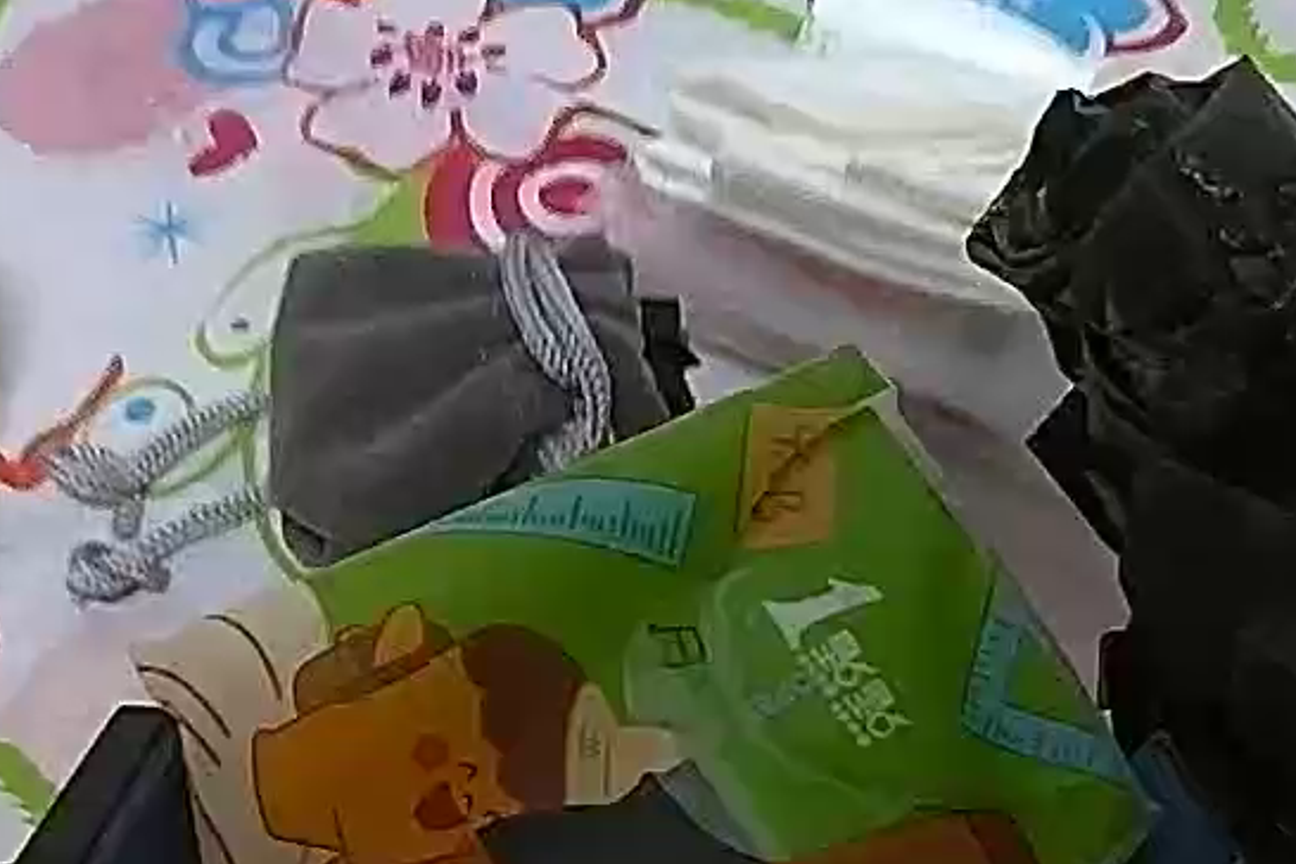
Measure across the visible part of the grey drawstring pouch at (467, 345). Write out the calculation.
Real size ≈ 5.4 cm
Endpoints: (265, 431), (632, 275)
Size in pixels = √((632 - 265)² + (431 - 275)²) = 399 px
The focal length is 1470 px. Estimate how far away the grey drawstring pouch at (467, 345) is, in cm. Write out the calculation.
Depth = focal length · real size / size in pixels = 1470 · 5.4 / 399 = 19.9 cm
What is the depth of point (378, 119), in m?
0.287
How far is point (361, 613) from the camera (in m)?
0.114
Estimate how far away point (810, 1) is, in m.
0.315
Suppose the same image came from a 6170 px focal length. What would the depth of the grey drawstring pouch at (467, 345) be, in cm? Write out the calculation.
Depth = focal length · real size / size in pixels = 6170 · 5.4 / 399 = 83.5 cm
